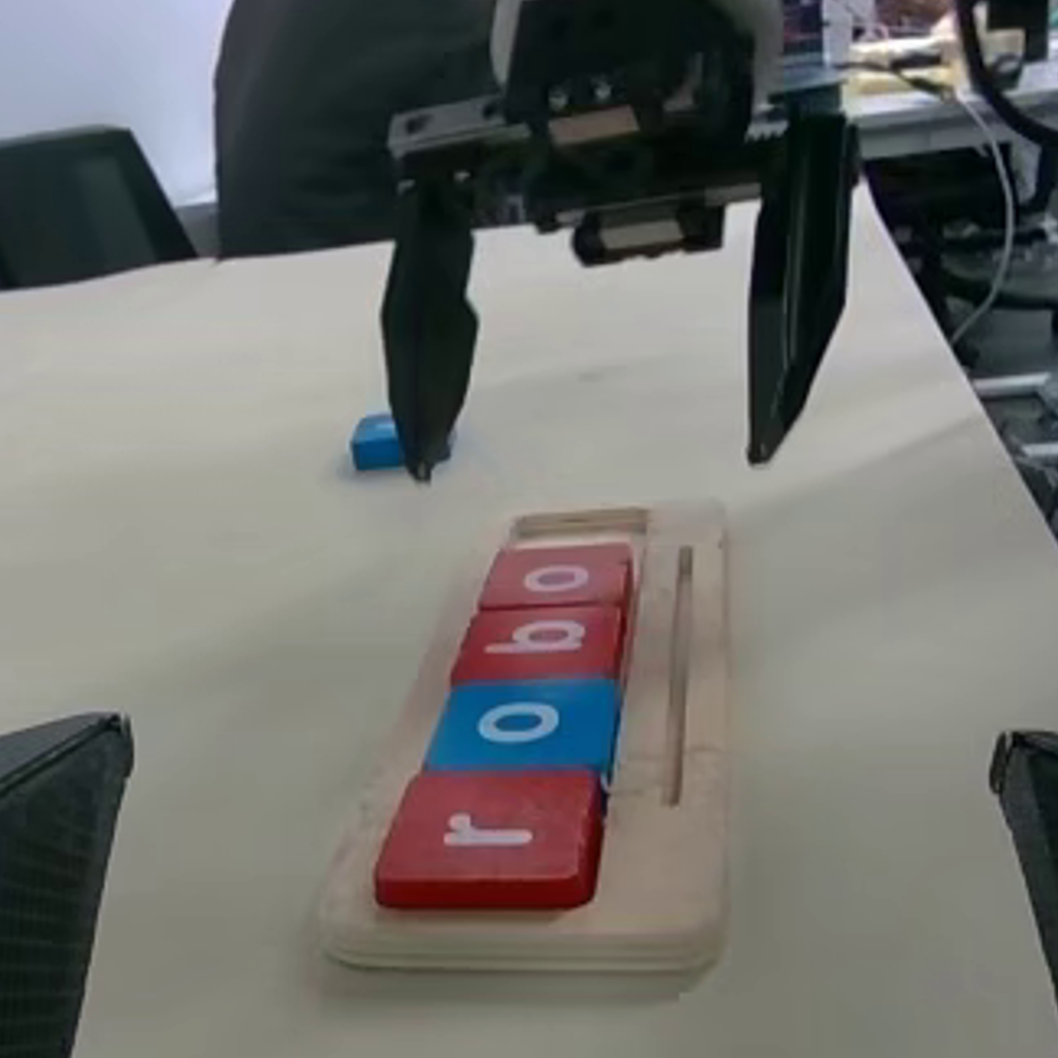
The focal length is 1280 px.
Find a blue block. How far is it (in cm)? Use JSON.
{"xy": [540, 726], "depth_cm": 22.6}
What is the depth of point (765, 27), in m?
0.25
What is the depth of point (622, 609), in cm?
26.6
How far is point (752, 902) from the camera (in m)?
0.20
